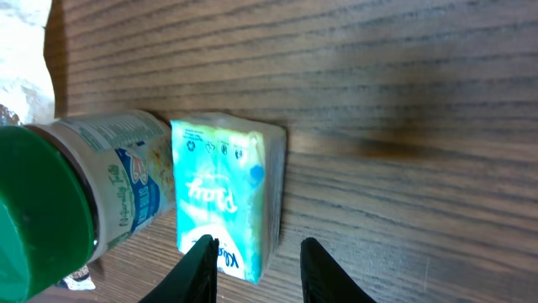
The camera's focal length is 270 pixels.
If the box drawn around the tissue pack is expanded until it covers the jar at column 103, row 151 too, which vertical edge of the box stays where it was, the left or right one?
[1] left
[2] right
2
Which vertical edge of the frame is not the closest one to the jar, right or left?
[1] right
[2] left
1
